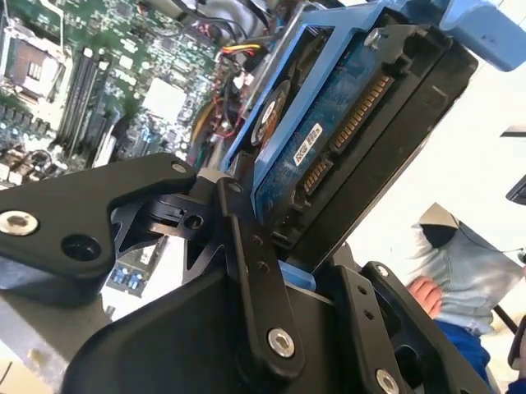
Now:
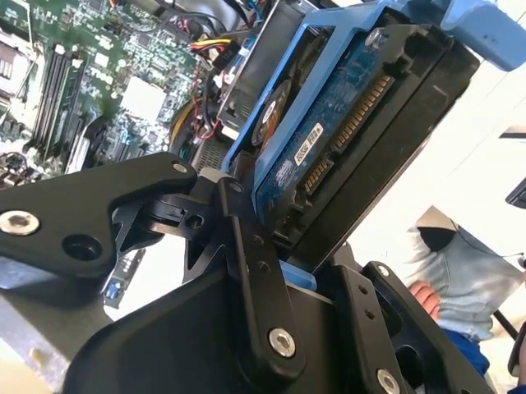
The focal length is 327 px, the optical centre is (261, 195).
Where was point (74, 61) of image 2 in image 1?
[101, 63]
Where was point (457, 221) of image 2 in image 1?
[458, 218]
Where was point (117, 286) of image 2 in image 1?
[139, 276]
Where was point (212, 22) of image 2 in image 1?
[231, 27]
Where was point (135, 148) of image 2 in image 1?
[154, 146]
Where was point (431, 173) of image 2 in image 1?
[436, 170]
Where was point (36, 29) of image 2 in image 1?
[66, 34]
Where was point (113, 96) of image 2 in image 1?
[136, 96]
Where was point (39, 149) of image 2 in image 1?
[64, 147]
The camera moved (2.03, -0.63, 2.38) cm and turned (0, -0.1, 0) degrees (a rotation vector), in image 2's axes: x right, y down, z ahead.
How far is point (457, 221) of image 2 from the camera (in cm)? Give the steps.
Match in image 1: (458, 218)
Lens distortion: small
Without the rotation = (458, 218) rotated by (0, 0.1, 0) degrees = (459, 218)
Shift in y = 218 − 221 = -3 px, too small to triangulate
Depth by eye ≈ 67.6 cm
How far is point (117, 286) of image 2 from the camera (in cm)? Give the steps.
Match in image 1: (139, 276)
Lens distortion: small
Without the rotation = (139, 276) rotated by (0, 0.1, 0) degrees = (140, 276)
Shift in x = 140 − 117 = 23 px
Pixels from centre = 140 − 261 = -121 px
Depth = (focal length × move right − pixels from centre × move ahead) ÷ shift = (327 × 2.03 − (-121) × 2.38) ÷ 23 = (663.81 − (-287.98)) ÷ 23 = 951.79 ÷ 23 = 41.4 cm
